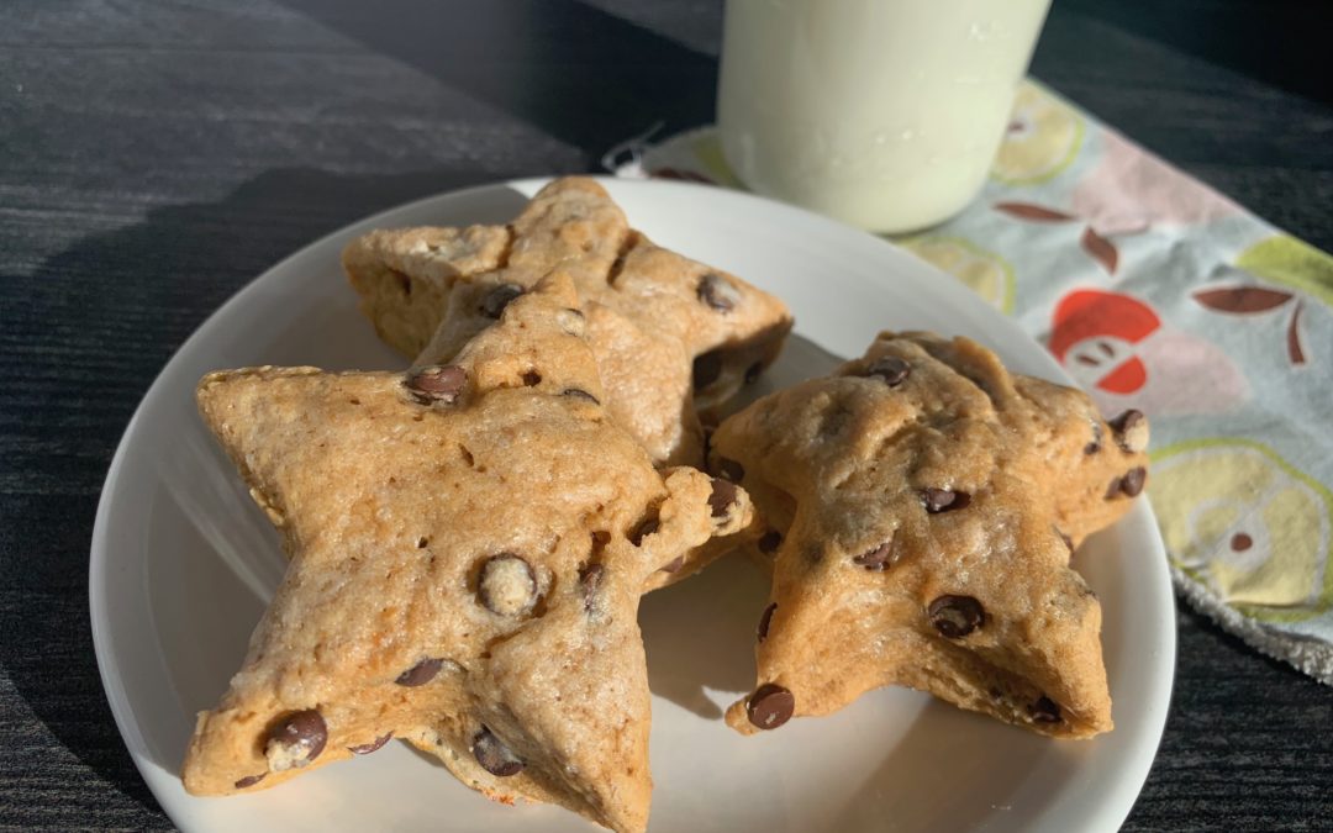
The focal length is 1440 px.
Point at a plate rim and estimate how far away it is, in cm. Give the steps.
Pixel: (96, 567)
Edges: (120, 438), (1160, 534)
Size in pixels = √((1160 − 120)² + (534 − 438)²) = 1044 px
True size ≈ 17.5 cm
Distance from the camera = focal length × true size ÷ size in pixels = 1440 × 17.5 ÷ 1044 = 24.1 cm
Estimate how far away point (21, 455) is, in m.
0.287
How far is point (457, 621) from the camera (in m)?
0.219
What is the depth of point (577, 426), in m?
0.233
